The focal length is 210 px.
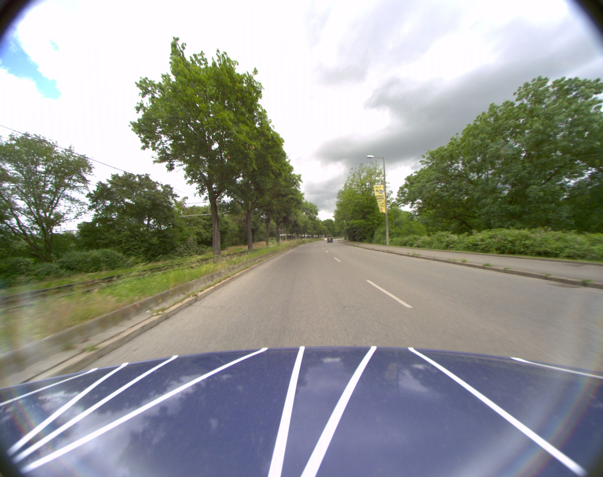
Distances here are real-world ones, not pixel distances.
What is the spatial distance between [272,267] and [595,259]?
13.6 meters

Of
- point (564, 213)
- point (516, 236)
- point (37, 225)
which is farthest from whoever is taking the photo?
point (37, 225)

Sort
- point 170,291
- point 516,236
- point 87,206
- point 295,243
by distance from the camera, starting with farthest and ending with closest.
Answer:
point 295,243
point 87,206
point 516,236
point 170,291

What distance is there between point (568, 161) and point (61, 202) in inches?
1709

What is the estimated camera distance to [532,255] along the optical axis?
1018 centimetres

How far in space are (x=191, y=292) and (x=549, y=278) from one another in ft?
34.5

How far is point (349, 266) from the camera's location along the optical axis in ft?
37.9

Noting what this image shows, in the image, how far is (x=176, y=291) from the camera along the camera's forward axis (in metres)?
5.72

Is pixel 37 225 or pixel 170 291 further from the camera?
pixel 37 225

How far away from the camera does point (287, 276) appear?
9.44 m

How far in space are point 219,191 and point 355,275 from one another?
8.77 metres

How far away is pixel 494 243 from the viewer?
11.9 metres

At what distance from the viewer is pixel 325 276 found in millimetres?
8904

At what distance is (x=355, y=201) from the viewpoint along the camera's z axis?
41.1 m

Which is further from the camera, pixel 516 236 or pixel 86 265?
pixel 86 265

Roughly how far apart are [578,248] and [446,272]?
539 cm

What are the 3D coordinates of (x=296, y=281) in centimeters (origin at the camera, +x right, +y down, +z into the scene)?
(-24, 159, 843)

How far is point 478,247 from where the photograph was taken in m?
13.3

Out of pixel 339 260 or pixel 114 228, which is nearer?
pixel 339 260

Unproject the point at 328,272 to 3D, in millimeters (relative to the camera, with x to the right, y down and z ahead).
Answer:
(1198, 1465, 9904)

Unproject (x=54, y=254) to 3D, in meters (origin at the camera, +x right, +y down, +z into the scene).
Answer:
(-24.70, 1.37, 21.04)

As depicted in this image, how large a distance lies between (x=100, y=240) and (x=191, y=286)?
2581 centimetres

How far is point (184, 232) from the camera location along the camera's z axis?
35.5 metres
